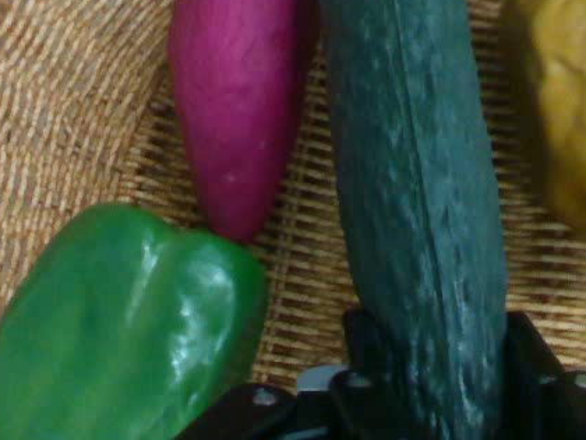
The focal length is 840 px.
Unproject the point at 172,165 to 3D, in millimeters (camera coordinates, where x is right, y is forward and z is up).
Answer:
(-41, 288, 19)

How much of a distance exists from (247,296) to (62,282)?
56 millimetres

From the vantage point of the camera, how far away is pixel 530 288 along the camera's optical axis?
27.1 cm

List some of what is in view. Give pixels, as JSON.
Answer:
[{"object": "dark green cucumber", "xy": [409, 150]}]

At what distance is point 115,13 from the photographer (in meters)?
0.28

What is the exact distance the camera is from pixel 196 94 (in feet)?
0.80

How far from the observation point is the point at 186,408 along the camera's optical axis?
0.778ft

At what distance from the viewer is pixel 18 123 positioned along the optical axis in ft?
0.91

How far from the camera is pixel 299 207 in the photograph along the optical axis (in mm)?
274

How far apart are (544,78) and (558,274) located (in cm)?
7.7

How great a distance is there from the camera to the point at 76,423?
0.24 meters

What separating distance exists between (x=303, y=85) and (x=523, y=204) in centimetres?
8.1

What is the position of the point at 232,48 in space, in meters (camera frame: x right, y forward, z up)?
(-0.017, 0.238, 0.049)

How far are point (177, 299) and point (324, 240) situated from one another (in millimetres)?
56

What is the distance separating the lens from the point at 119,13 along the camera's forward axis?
0.28 metres
